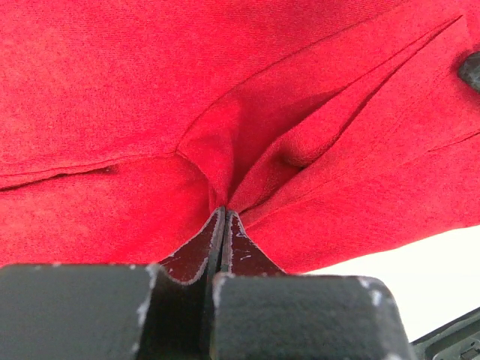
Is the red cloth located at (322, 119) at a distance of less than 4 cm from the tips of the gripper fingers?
No

